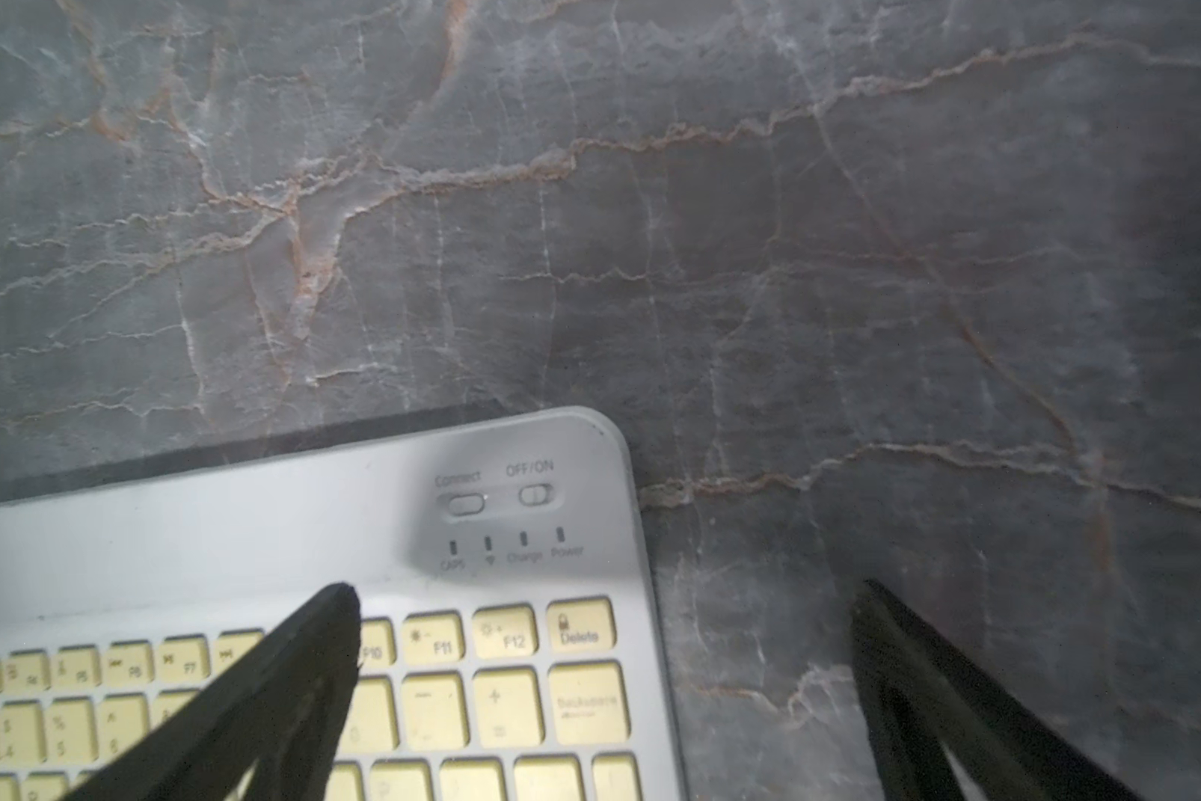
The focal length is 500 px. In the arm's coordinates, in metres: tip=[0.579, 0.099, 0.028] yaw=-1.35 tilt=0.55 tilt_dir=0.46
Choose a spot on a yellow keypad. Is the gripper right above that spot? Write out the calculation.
Yellow keypad: pixel (506, 637)
Where the gripper would land: (612, 602)
Offset right in the picture ~ -0.023 m
Offset up in the picture ~ -0.008 m
Picture right, in the arm's axes = (cos(yaw), sin(yaw)) = (cos(-1.35), sin(-1.35)) = (0.219, -0.976)
Picture up, in the arm's axes = (-sin(yaw), cos(yaw)) = (0.976, 0.219)
Move = offset right * picture right + offset up * picture up = -0.023 * (0.219, -0.976) + (-0.008) * (0.976, 0.219) = (-0.013, 0.021) m
New position = tip + move = (0.579, 0.099) + (-0.013, 0.021) = (0.566, 0.120) m
Distance to move = sqrt((-0.013)**2 + 0.021**2) = 0.025 m
Lined up (within 0.02 m)? 0.025 >= 0.02, so no
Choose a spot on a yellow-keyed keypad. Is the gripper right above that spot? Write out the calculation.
Yellow-keyed keypad: pixel (437, 728)
Where the gripper would land: (612, 602)
Offset right in the picture ~ -0.039 m
Offset up in the picture ~ -0.028 m
Picture right, in the arm's axes = (cos(yaw), sin(yaw)) = (cos(-1.35), sin(-1.35)) = (0.219, -0.976)
Picture up, in the arm's axes = (-sin(yaw), cos(yaw)) = (0.976, 0.219)
Move = offset right * picture right + offset up * picture up = -0.039 * (0.219, -0.976) + (-0.028) * (0.976, 0.219) = (-0.036, 0.032) m
New position = tip + move = (0.579, 0.099) + (-0.036, 0.032) = (0.543, 0.131) m
Distance to move = sqrt((-0.036)**2 + 0.032**2) = 0.048 m
Lined up (within 0.02 m)? 0.048 >= 0.02, so no
